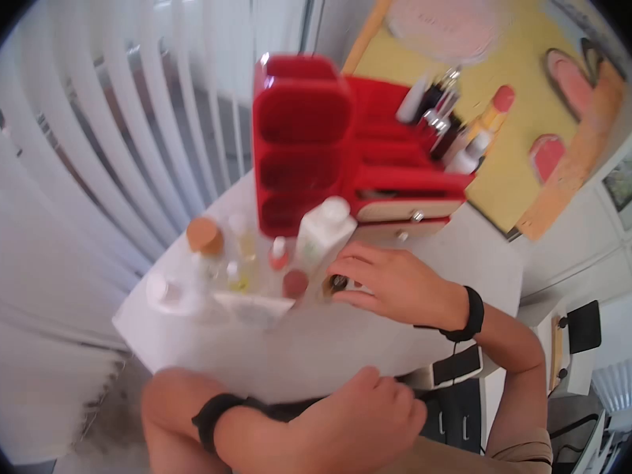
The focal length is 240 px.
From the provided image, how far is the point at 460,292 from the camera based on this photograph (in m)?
0.236

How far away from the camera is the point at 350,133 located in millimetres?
287

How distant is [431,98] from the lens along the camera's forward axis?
309 millimetres

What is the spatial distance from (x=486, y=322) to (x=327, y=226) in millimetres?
240

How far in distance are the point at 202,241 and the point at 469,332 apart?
37.3cm

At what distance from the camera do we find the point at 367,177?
12.64 inches

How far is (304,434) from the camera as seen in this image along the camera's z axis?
11.1 centimetres

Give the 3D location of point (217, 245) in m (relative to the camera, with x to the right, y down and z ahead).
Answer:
(-0.150, 0.012, 0.350)

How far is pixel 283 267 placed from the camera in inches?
15.12

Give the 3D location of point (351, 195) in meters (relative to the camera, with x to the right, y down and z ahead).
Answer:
(0.048, -0.056, 0.321)

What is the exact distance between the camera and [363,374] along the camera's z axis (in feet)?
0.590

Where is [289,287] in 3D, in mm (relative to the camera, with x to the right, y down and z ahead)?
(-33, 61, 292)

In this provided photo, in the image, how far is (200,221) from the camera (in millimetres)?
326

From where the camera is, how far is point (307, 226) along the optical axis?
0.281 metres
